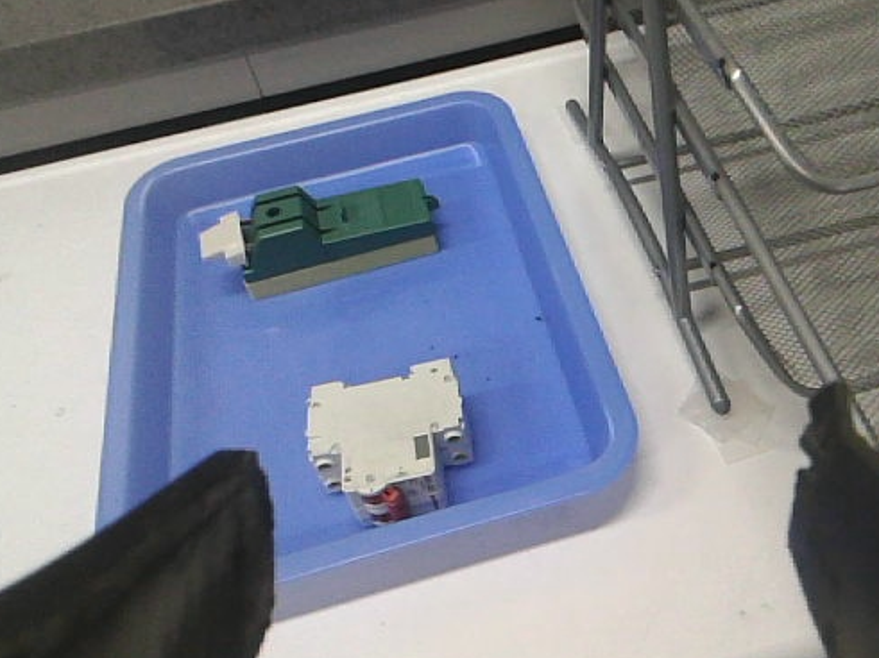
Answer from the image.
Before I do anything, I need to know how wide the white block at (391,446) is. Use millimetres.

Looks like 75 millimetres.

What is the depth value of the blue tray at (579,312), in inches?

Somewhere near 18.5 inches.

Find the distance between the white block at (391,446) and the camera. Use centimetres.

The depth is 41.6 centimetres.

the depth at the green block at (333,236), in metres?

That's 0.525 metres.

